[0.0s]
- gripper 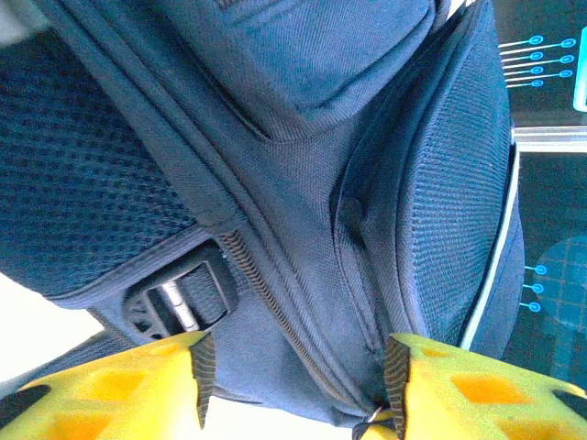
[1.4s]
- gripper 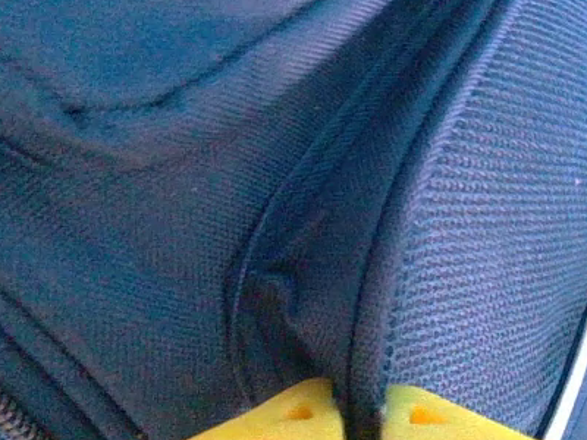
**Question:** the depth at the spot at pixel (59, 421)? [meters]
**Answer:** 0.096 m.

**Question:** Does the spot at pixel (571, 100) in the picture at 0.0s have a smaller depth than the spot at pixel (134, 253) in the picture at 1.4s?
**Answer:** No.

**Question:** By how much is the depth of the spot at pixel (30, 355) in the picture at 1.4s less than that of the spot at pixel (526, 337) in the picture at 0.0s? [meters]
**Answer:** 0.584 m.

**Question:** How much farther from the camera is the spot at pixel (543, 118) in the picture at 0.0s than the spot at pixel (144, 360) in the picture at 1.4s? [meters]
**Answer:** 0.581 m.

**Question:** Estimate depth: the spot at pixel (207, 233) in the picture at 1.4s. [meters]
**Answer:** 0.105 m.

